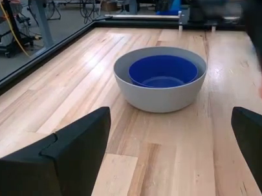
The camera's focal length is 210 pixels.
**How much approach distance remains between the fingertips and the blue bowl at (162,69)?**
approx. 29.0 cm

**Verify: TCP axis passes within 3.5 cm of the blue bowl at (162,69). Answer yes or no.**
no

